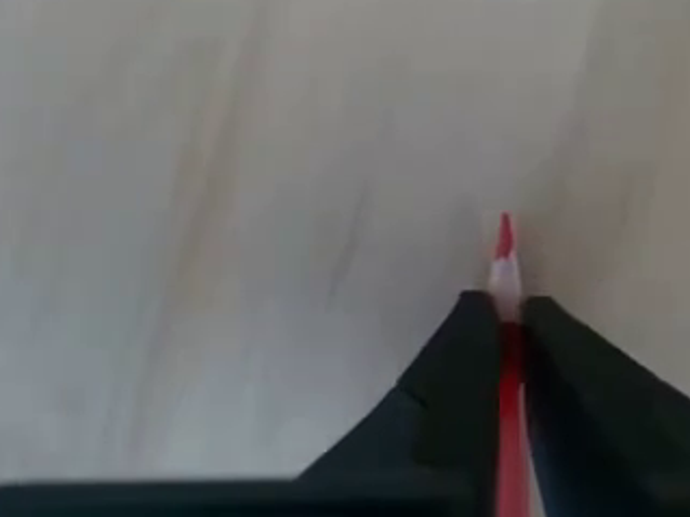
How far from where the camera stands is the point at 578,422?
2.92 inches

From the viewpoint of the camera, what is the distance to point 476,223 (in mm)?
103

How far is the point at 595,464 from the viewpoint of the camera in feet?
0.228

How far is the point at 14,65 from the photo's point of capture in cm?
10.5

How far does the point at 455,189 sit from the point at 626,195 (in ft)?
0.084

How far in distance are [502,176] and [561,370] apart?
0.106 feet

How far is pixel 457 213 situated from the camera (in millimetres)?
102

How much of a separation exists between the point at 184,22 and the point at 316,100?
21 mm

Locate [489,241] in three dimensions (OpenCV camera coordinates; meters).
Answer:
(0.022, -0.003, 0.103)

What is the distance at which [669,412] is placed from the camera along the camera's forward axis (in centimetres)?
6.8

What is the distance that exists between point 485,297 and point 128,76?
6.0cm

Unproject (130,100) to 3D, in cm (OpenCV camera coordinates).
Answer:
(-3.0, -2.3, 10.4)

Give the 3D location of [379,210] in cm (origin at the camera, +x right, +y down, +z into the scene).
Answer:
(0.5, -0.7, 10.4)

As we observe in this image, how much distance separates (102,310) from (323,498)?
0.273 feet

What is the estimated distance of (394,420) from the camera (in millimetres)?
69

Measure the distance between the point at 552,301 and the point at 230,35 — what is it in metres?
0.060

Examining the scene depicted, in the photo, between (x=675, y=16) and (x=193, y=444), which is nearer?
(x=675, y=16)

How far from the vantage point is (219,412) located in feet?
0.370

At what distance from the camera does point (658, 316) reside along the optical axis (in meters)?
0.102
